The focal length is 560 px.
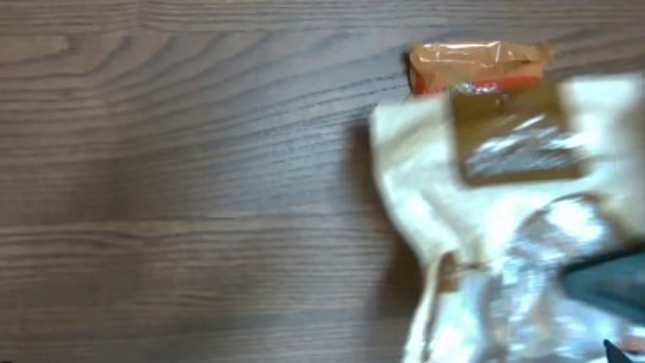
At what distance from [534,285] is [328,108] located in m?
0.175

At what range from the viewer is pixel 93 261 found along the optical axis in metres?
0.368

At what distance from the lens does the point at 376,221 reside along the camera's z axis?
0.393m

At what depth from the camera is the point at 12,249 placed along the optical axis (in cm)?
36.1

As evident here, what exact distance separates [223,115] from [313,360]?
0.181 metres

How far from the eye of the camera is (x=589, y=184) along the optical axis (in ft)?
1.032

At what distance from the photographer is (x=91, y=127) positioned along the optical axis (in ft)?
1.206

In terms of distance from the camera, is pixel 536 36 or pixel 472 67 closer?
pixel 472 67

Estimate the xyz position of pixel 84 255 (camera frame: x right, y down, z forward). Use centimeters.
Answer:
(-15.8, 5.0, 36.7)

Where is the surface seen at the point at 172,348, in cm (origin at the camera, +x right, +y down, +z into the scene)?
(-10.2, 11.4, 37.4)

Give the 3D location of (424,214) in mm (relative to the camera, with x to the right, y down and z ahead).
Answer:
(58, 19, 318)

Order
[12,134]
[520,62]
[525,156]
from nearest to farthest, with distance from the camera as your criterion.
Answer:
[525,156], [12,134], [520,62]

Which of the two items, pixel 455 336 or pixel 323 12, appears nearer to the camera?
pixel 455 336

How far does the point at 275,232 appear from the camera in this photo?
383mm

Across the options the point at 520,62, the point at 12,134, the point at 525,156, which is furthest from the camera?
the point at 520,62

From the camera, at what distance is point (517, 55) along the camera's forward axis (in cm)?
38.6

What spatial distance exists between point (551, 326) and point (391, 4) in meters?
0.236

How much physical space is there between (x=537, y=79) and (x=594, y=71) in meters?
0.060

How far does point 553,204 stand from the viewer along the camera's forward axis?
12.27 inches

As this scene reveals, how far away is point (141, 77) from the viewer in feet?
1.220

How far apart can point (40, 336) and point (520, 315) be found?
305 millimetres

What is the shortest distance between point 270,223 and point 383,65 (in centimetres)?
13.5
